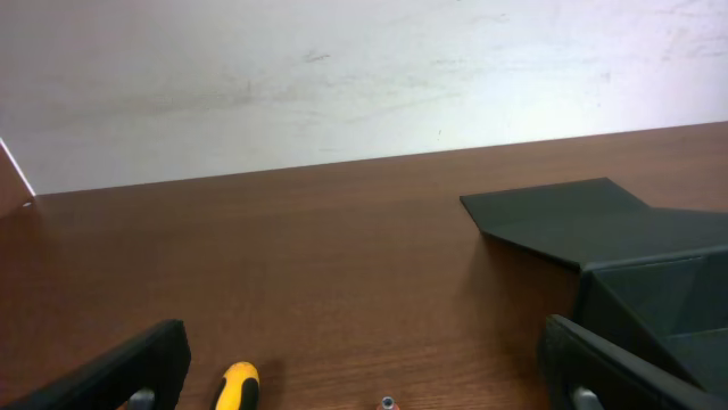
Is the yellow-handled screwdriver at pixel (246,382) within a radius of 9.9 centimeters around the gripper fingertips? no
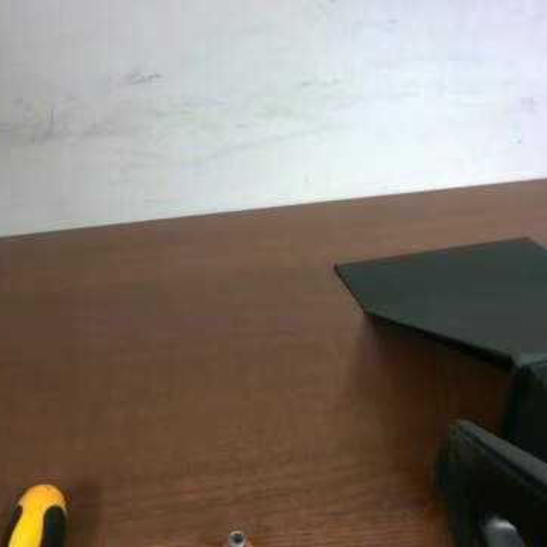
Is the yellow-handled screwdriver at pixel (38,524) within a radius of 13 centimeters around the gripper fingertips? no
